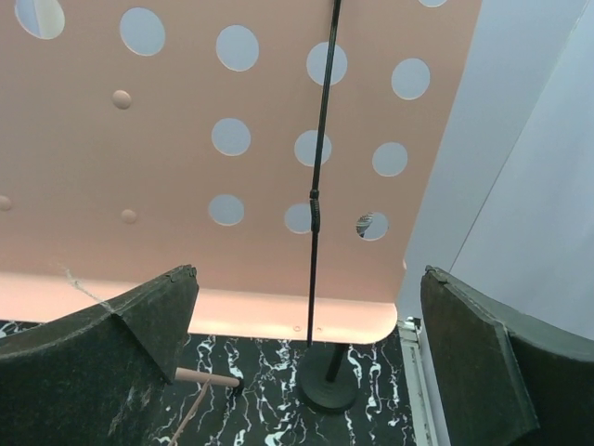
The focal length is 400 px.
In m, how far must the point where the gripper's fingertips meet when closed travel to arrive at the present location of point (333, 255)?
0.103

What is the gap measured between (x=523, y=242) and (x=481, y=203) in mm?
159

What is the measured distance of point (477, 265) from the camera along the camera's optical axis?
689mm

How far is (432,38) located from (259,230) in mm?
137

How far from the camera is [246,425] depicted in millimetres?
637

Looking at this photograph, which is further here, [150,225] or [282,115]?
[150,225]

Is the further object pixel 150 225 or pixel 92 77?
pixel 150 225

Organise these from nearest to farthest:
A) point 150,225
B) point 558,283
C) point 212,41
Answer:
point 212,41
point 150,225
point 558,283

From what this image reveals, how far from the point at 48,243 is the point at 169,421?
0.485m

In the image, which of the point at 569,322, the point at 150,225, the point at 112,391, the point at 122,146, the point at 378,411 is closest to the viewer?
the point at 112,391

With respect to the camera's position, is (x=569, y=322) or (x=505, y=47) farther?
(x=505, y=47)

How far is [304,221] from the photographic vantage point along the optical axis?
23.7 centimetres

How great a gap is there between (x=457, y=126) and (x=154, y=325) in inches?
24.86

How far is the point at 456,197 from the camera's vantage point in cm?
71.2

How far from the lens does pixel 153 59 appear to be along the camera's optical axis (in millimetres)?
194

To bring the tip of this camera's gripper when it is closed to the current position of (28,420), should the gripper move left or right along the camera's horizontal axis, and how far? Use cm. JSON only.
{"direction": "left", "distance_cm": 4.7}

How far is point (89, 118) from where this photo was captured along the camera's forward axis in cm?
20.7

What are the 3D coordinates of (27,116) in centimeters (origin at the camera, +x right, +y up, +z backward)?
(-13.2, 5.2, -20.7)

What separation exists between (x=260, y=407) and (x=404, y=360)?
303mm

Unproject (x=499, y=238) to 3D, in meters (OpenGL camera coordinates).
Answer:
(0.330, -0.025, -0.630)

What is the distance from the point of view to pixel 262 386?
0.697m

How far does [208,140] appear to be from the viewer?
0.213 m

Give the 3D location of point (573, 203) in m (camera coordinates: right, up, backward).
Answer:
(0.345, 0.024, -0.476)

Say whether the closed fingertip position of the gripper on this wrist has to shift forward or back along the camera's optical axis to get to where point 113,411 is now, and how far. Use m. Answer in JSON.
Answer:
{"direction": "back", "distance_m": 0.055}

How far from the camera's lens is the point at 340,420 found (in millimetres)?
664

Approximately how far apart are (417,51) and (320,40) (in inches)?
1.85

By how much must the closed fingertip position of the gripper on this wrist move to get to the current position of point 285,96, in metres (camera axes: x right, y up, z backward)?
(-0.009, 0.082, -0.053)
